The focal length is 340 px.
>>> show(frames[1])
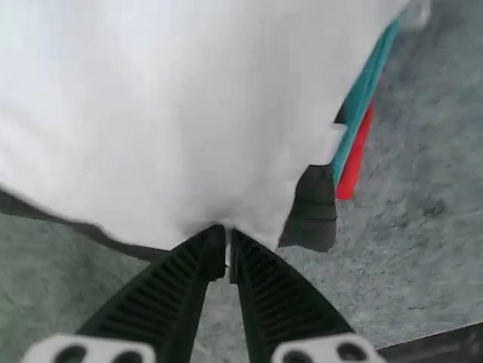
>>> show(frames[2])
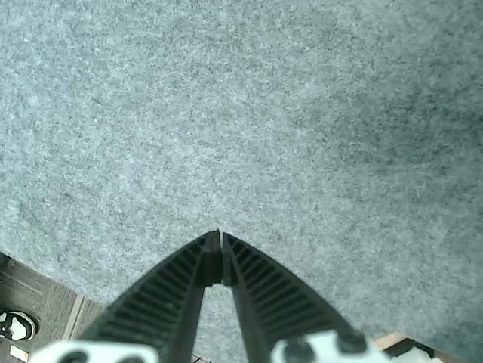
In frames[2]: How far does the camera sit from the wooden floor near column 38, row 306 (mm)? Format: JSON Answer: {"answer_mm": 1234}
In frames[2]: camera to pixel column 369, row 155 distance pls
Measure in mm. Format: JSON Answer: {"answer_mm": 228}
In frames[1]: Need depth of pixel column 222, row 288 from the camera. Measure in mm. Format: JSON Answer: {"answer_mm": 226}
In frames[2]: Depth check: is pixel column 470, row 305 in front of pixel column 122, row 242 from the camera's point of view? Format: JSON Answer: {"answer": true}
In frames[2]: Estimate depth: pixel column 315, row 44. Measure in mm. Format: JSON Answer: {"answer_mm": 226}
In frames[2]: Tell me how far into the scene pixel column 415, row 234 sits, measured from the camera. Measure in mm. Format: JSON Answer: {"answer_mm": 229}
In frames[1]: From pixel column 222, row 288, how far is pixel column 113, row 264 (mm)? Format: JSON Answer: {"answer_mm": 73}
